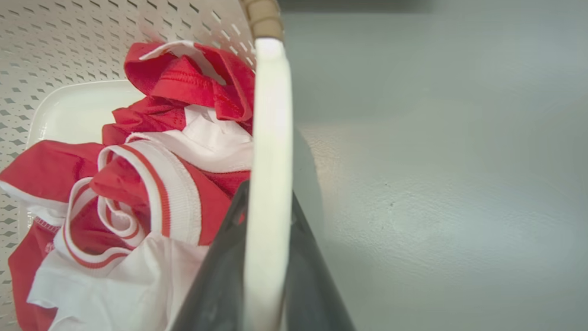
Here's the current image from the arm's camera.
Find the depth of the surface at x=545, y=103.
0.230 meters
Let me check the distance from the surface at x=469, y=65 to the surface at x=545, y=103.
0.063 meters
Does the surface at x=433, y=195 lie beyond 0.5 meters of the camera? Return a boolean.
false
What's the z-distance of the surface at x=409, y=276 from the camera?
0.222 meters
Work out how far the surface at x=469, y=65 is from the camera's viewpoint.
0.243 meters
At what distance from the camera does the surface at x=446, y=204 appear?
0.229 meters
